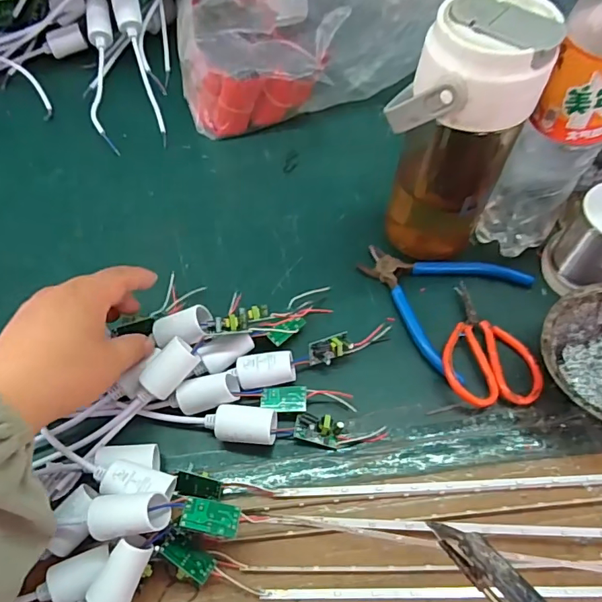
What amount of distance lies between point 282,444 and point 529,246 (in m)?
0.29

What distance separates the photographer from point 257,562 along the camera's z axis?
0.986ft

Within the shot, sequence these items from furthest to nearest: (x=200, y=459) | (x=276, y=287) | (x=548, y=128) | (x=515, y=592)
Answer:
(x=276, y=287) > (x=548, y=128) > (x=200, y=459) > (x=515, y=592)

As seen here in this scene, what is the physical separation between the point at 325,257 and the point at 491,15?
204 millimetres

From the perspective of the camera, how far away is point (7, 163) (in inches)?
21.45

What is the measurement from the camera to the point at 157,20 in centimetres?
67.8

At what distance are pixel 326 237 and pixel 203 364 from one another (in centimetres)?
18.5

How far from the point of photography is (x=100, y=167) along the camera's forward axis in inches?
21.39

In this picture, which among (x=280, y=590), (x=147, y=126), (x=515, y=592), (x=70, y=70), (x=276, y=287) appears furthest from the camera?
(x=70, y=70)

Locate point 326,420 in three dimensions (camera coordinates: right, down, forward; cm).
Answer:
(1.8, 9.3, 35.7)

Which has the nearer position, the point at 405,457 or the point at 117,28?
the point at 405,457

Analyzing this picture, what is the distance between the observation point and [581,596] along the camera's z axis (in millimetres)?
300

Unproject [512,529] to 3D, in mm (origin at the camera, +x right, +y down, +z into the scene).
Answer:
(142, 156, 314)

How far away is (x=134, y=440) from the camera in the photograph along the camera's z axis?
0.35m

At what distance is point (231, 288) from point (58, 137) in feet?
0.98

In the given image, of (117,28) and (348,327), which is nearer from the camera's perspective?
(348,327)

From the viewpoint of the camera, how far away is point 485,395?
1.275ft

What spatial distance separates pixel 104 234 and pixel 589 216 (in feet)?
1.41

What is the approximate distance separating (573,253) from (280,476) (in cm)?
32.0

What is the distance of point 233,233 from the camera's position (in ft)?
1.62

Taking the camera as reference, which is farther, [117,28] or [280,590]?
[117,28]

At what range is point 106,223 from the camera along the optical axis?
1.631 feet

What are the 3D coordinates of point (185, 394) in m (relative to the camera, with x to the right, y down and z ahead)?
(-0.090, 0.073, 0.353)
